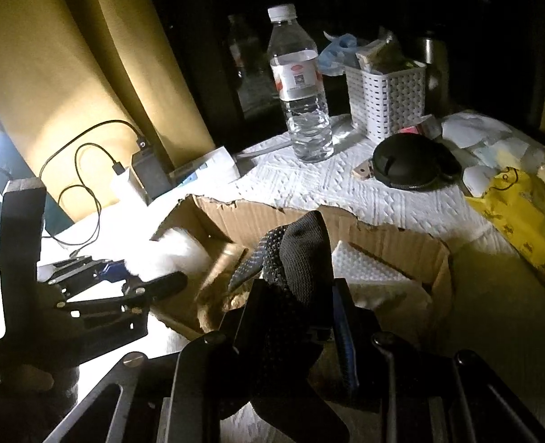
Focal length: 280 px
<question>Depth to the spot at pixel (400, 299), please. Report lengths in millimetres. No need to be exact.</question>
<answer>158 mm</answer>
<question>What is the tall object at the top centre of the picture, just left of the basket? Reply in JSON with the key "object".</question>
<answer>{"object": "clear plastic bottle with a white cap"}</answer>
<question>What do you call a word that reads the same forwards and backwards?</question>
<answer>It is called a palindrome.</answer>
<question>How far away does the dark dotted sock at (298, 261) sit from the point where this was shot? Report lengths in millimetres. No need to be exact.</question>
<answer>125 mm</answer>
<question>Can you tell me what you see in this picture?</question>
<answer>Black robotic grippers are around an open cardboard box with a dark piece of fabric in front of it, on a white-covered surface that also holds a plastic bottle, a white woven basket, a round black object and some plastic bags.</answer>
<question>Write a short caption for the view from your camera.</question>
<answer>A robot's grippers at work beside an open cardboard box on a cluttered surface.</answer>
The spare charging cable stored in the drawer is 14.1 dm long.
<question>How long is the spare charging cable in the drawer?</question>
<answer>The spare charging cable is 14.1 dm long.</answer>
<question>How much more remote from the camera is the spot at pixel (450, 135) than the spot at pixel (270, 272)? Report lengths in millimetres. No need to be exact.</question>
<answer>189 mm</answer>
